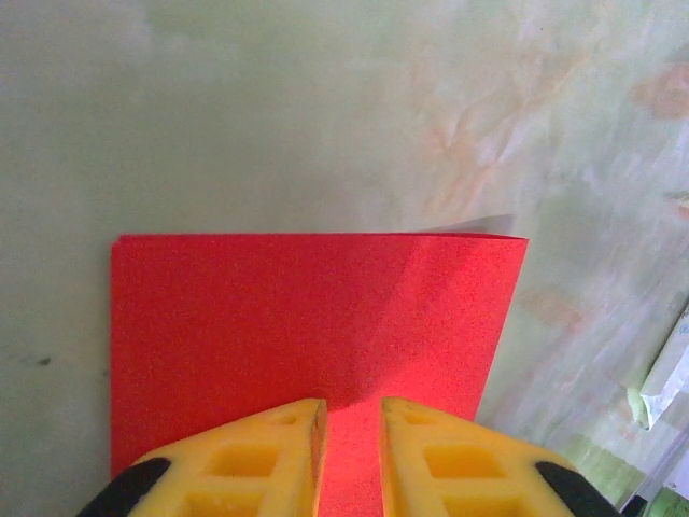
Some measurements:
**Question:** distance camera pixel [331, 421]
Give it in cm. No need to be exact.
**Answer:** 10 centimetres

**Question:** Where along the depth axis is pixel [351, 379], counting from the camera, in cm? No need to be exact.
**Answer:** 9 centimetres

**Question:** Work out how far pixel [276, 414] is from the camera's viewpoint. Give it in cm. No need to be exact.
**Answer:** 8 centimetres

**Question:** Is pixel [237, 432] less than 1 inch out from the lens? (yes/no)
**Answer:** No

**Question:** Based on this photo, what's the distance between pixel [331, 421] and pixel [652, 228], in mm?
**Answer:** 182 millimetres

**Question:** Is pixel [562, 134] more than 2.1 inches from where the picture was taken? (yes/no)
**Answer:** Yes

